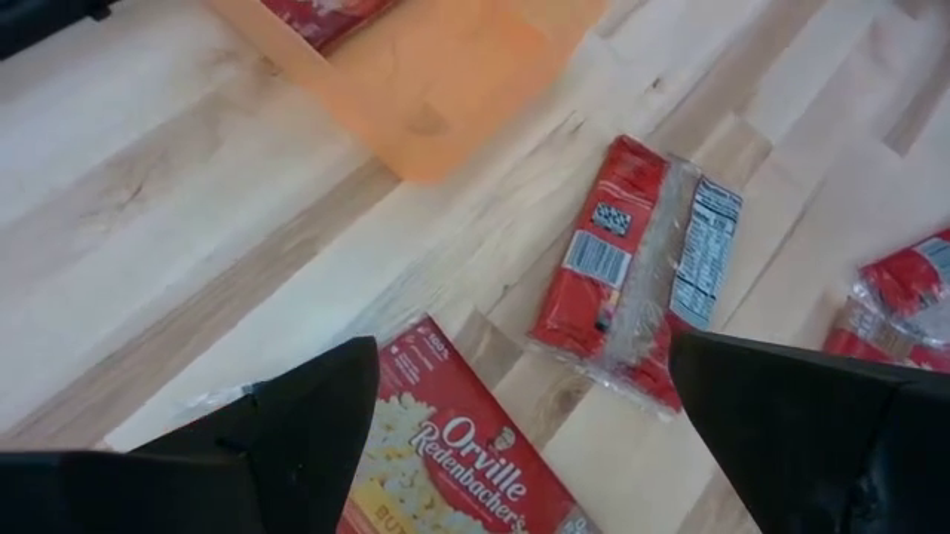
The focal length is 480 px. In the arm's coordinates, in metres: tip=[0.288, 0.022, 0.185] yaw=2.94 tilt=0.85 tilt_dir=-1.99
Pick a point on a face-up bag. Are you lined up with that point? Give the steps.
Face-up bag: at (447, 451)
Going straight down, the gripper lands at: (422, 449)
Gap right in the picture ≈ 0.013 m
Gap up in the picture ≈ 0.000 m
Picture right, in the arm's axes = (cos(yaw), sin(yaw)) = (cos(2.94), sin(2.94)) = (-0.980, 0.200)
Picture up, in the arm's axes = (-sin(yaw), cos(yaw)) = (-0.200, -0.980)
Move = gap right × picture right + gap up × picture up = 0.013 × (-0.980, 0.200) + 0.000 × (-0.200, -0.980) = (-0.013, 0.003) m
Target = tip + move = (0.288, 0.022) + (-0.013, 0.003) = (0.275, 0.025) m
Distance to move = √((-0.013)² + 0.003²) = 0.013 m
Lined up (within 0.02 m)? 0.013 < 0.02, so yes
